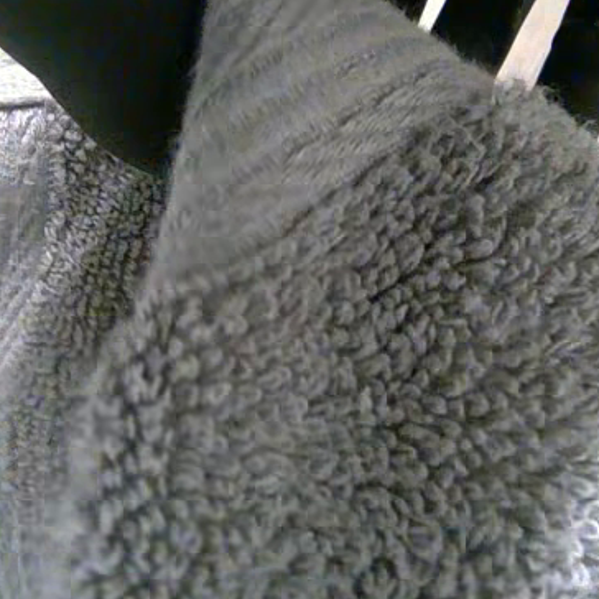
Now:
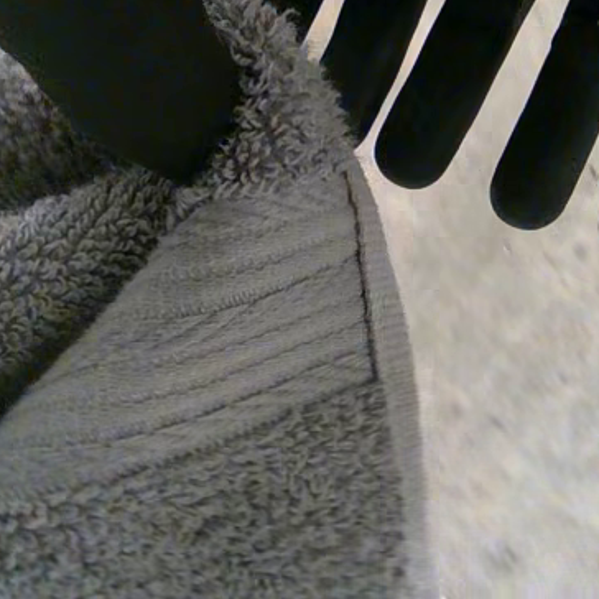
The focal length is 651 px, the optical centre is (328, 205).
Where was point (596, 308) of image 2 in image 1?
out of view
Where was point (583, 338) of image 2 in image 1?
out of view
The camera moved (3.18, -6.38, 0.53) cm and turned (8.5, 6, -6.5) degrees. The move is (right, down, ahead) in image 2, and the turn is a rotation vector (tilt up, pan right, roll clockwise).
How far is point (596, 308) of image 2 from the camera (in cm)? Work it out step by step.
Same point in image 1: out of view, so can't triangulate
Estimated depth ≈ 60.8 cm
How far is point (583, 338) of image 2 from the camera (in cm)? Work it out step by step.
Same point in image 1: out of view, so can't triangulate
Estimated depth ≈ 60.9 cm
